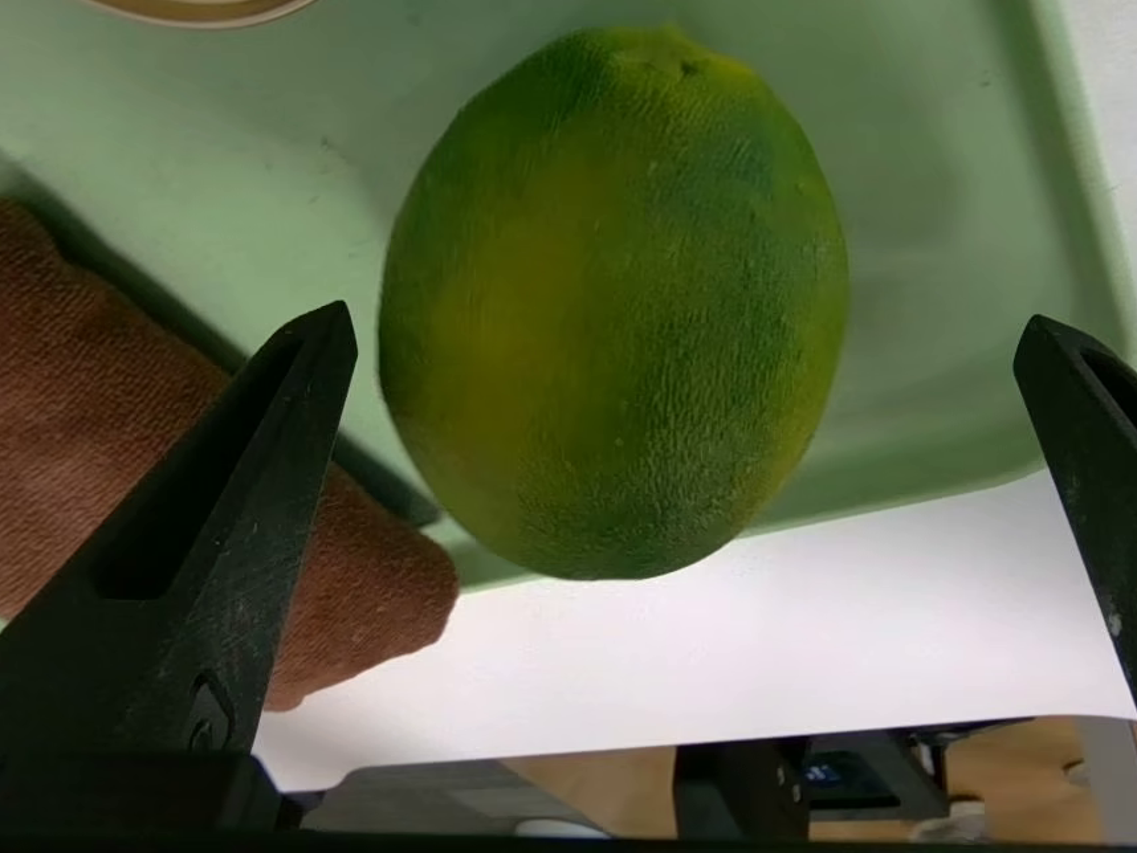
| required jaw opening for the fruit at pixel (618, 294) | 5.5 cm |
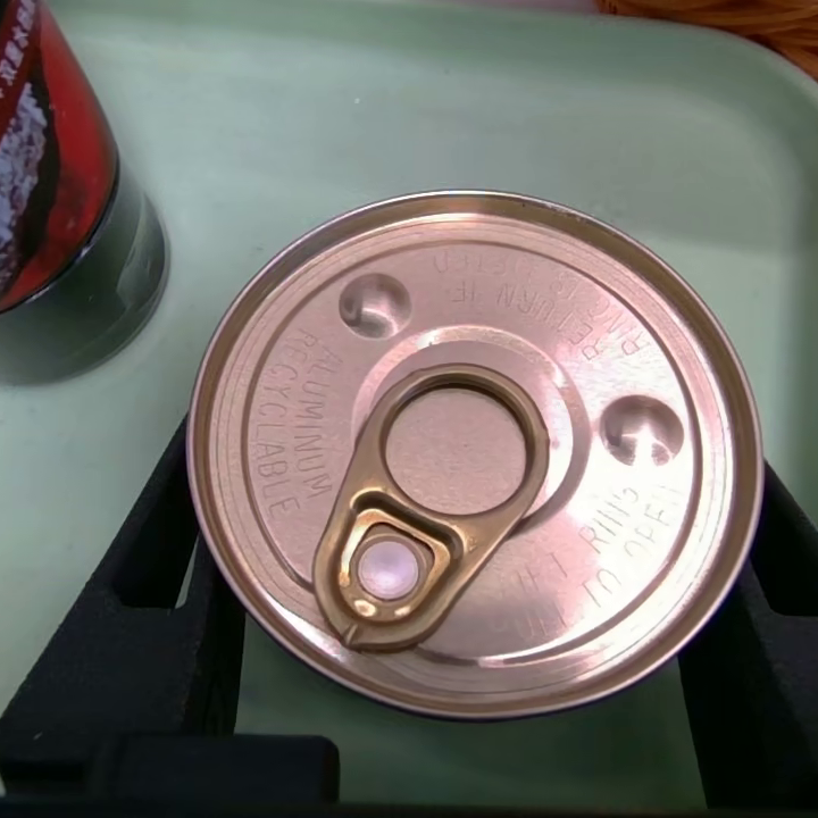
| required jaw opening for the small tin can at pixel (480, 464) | 6.7 cm |
